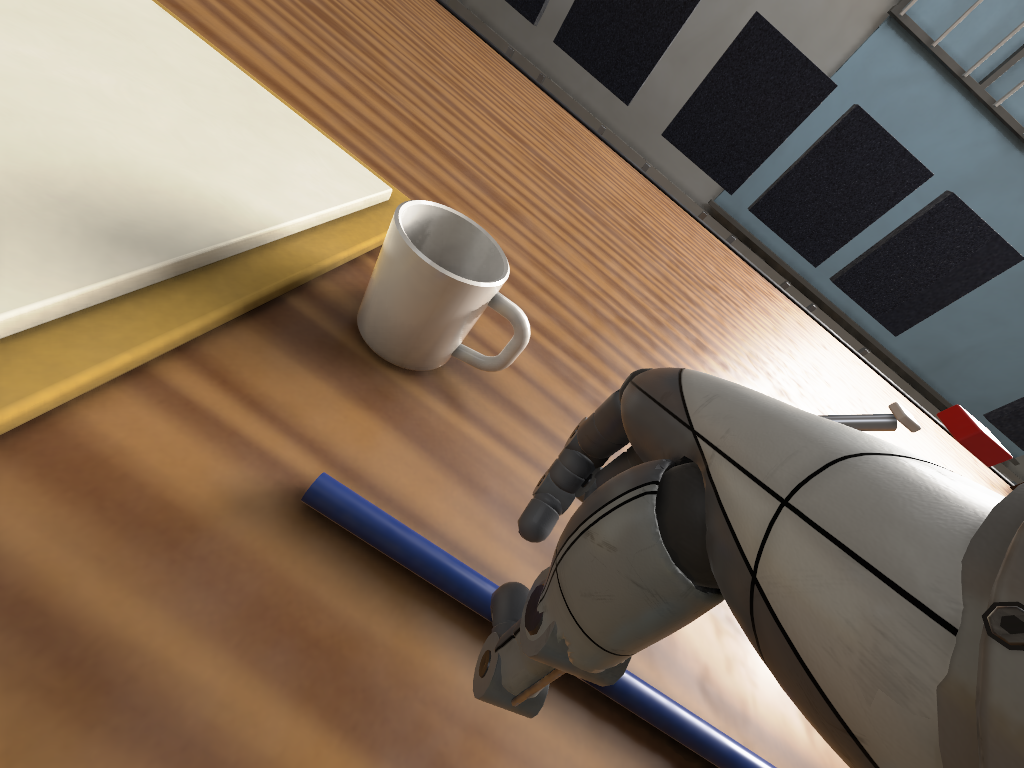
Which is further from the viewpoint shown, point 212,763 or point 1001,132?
point 1001,132

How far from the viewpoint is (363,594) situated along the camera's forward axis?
188 mm

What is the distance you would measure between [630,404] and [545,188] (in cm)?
65.5

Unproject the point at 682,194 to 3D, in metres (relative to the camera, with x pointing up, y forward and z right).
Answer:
(1.349, 2.949, 1.214)

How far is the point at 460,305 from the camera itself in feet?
0.796

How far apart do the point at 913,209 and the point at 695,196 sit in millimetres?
1284

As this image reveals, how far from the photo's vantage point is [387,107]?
539 mm

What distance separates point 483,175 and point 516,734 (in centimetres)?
59.2

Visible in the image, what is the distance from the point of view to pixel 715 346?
2.158ft

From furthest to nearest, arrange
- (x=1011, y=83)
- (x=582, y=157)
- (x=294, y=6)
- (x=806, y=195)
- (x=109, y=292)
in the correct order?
1. (x=1011, y=83)
2. (x=806, y=195)
3. (x=582, y=157)
4. (x=294, y=6)
5. (x=109, y=292)

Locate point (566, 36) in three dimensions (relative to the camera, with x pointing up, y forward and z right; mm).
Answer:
(1686, 2010, 264)

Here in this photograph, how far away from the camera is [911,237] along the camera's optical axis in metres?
2.004

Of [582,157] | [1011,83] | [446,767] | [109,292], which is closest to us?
[446,767]

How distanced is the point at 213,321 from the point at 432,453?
0.452 feet

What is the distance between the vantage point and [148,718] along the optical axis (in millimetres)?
134

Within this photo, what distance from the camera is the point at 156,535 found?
0.534ft

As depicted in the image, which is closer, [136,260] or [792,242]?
[136,260]

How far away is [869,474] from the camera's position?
0.057 meters

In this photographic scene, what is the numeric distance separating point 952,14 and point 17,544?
3.712 m

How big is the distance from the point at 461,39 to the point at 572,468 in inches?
50.14

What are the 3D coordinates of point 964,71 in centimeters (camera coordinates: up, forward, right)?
(165.8, 219.8, 240.1)

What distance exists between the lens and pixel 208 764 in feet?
0.444

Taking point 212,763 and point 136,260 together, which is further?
point 136,260
